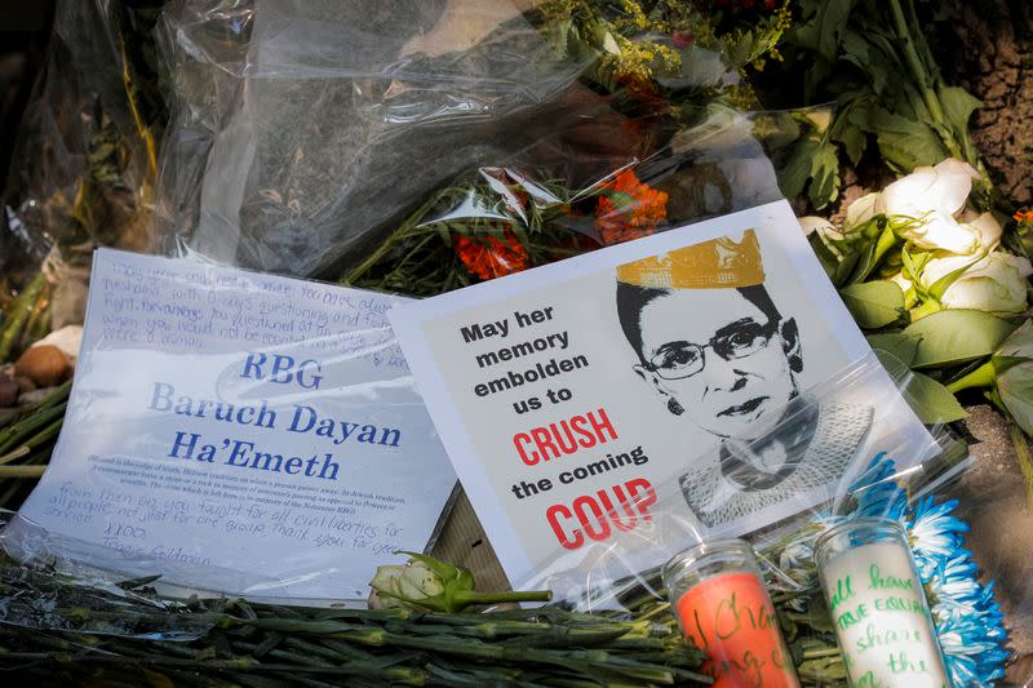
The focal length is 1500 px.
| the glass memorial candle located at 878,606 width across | 6.0 cm |
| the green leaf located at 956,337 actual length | 8.2 cm |
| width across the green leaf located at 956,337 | 4.1 cm |
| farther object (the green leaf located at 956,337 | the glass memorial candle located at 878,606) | the green leaf |
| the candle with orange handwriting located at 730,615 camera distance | 92.2 cm |
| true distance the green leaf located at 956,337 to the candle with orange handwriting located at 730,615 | 33.9 cm |
